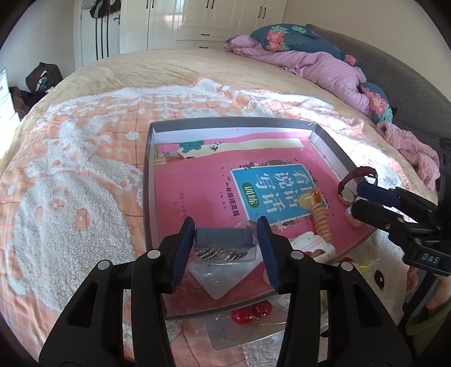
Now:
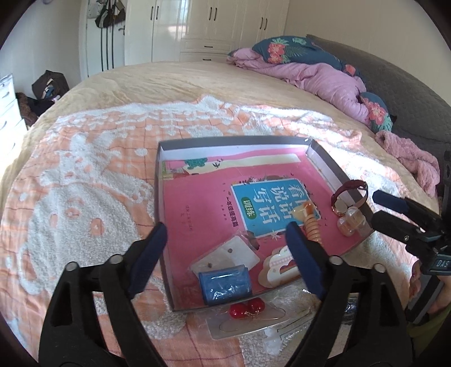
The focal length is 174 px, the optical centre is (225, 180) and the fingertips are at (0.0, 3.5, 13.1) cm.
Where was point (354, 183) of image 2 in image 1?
[363, 170]
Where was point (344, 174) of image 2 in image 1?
[350, 161]
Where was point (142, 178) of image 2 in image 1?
[132, 163]
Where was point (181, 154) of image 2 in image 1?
[175, 136]
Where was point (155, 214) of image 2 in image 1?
[144, 203]
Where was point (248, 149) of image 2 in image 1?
[248, 132]
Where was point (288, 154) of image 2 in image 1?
[291, 138]
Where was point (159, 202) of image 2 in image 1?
[149, 189]
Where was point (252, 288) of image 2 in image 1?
[256, 287]
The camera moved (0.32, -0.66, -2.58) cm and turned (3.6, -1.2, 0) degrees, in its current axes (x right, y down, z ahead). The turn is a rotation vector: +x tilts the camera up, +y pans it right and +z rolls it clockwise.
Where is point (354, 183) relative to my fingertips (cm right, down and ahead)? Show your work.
In image 1: (363, 170)
Lens distortion: too large to triangulate
Depth by eye ≈ 20.1 cm
Right of the camera ≈ 18.7 cm
Down from the camera ≈ 0.5 cm
Offset = (right, down, depth) − fingertips = (18.7, 0.5, 20.1) − (0.0, 3.5, 13.1) = (18.7, -3.0, 7.0) cm
Between the fingers? no
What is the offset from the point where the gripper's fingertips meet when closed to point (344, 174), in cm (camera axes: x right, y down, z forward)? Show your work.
In image 1: (350, 161)
Lens distortion: too large to triangulate
Depth by eye ≈ 26.5 cm
Right of the camera ≈ 21.9 cm
Down from the camera ≈ -1.1 cm
Offset = (right, down, depth) − fingertips = (21.9, -1.1, 26.5) − (0.0, 3.5, 13.1) = (21.9, -4.6, 13.4) cm
Between the fingers? no
